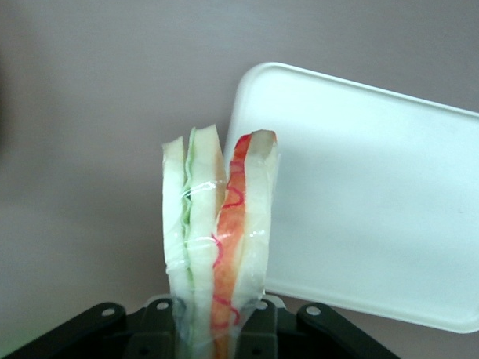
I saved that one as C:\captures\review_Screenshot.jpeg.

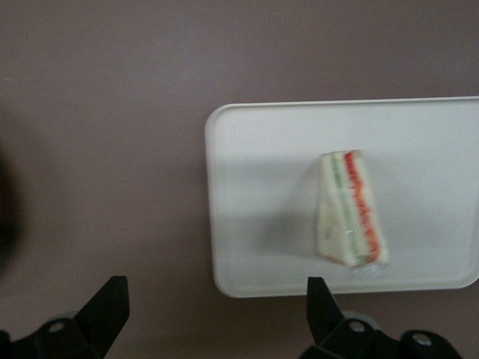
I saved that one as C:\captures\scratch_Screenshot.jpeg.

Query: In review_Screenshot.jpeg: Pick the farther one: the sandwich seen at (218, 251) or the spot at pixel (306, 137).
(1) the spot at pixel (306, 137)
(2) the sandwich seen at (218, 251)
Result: (1)
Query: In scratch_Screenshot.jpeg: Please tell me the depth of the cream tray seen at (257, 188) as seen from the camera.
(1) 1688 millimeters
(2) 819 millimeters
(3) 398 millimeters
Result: (3)
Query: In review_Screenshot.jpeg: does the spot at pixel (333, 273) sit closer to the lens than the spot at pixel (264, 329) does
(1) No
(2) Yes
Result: (1)
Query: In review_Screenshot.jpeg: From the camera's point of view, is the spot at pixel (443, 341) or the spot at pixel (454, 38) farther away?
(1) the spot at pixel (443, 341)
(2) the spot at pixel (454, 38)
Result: (1)
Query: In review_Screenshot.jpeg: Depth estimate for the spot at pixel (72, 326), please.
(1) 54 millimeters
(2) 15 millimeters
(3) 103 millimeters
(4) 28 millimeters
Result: (3)
